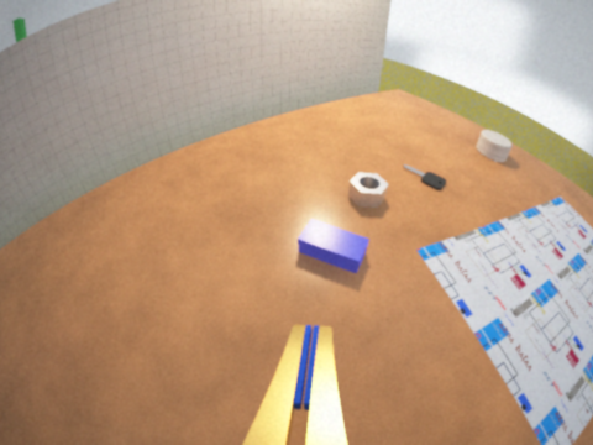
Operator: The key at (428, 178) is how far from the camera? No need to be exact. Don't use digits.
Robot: Eleven inches.
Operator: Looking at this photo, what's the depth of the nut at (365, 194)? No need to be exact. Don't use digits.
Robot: Nine inches.
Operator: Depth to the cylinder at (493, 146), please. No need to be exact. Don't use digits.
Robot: Twelve inches.
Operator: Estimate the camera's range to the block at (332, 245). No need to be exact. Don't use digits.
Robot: Eight inches.
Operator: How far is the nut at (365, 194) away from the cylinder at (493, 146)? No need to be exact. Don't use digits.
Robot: Ten inches.
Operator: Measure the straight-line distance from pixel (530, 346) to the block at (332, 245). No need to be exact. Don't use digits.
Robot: Seven inches.
